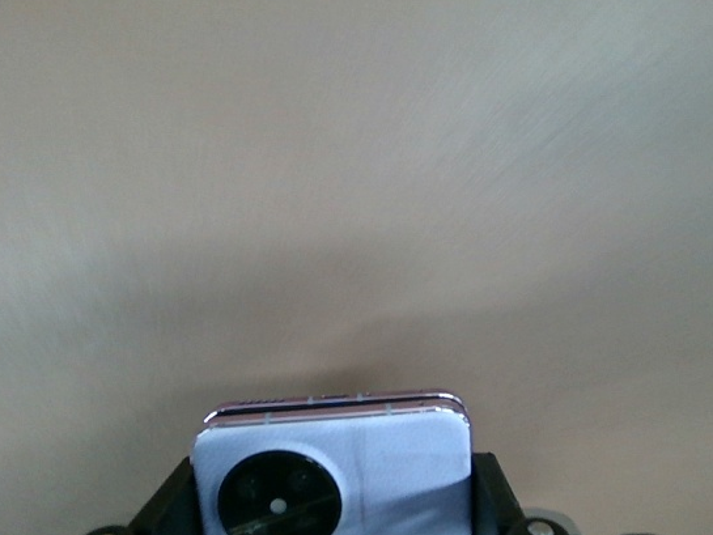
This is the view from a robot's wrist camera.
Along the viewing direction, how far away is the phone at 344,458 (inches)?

roughly 5.1 in

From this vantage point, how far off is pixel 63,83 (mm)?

roughly 200 mm

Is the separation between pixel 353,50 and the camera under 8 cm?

no

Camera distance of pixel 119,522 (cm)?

roughly 21.9 cm

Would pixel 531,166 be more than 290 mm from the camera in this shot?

no

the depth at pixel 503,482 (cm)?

roughly 12.8 cm

